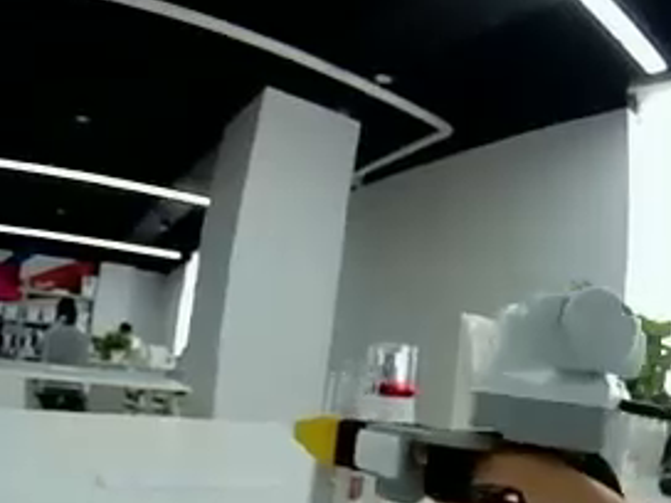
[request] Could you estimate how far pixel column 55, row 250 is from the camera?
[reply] about 5111 millimeters
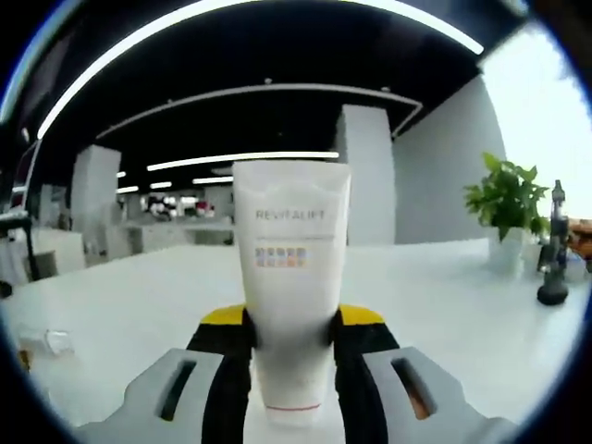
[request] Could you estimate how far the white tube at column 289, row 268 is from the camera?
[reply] about 83 millimeters
